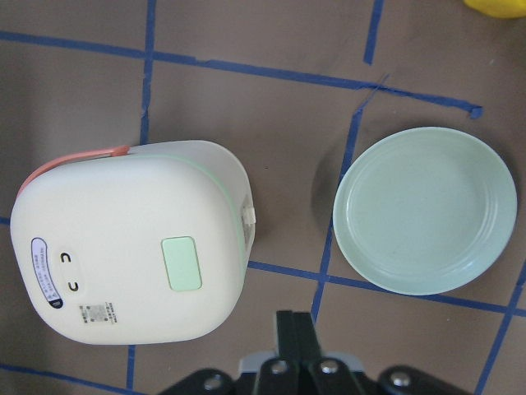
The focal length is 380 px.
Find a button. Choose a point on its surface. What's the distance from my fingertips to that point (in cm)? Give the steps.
Where the fingertips would meet: at (293, 337), depth ≈ 16.0 cm
Button: at (179, 253), depth ≈ 29.2 cm
Forward = object depth - fingertip depth = 29.2 - 16.0 = 13.2 cm
Right of the fingertips ≈ -7.9 cm
Down from the fingertips ≈ -1.6 cm
Straight-line distance = sqrt(forward^2 + right^2 + down^2) = sqrt(13.2^2 + (-7.9)^2 + (-1.6)^2) = 15.5 cm
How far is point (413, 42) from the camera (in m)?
0.40
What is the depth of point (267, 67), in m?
0.42
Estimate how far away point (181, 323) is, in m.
0.31
